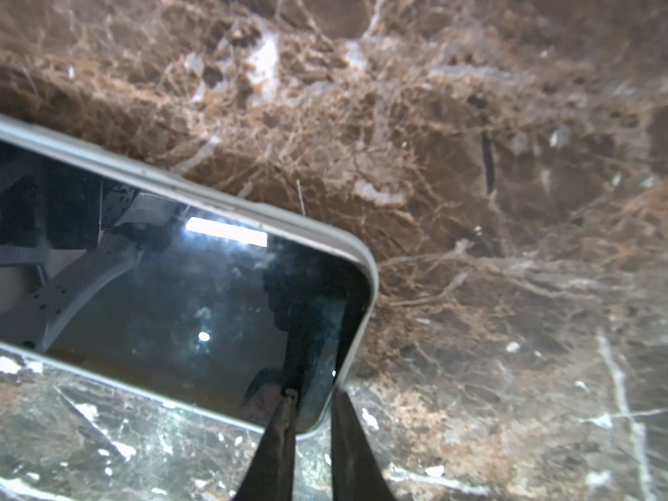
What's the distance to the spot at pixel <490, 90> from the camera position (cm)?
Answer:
7.9 cm.
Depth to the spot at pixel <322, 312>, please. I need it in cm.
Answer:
8.9 cm.
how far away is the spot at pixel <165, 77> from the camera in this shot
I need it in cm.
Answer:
7.6 cm.
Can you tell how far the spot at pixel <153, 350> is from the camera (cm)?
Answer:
9.1 cm.
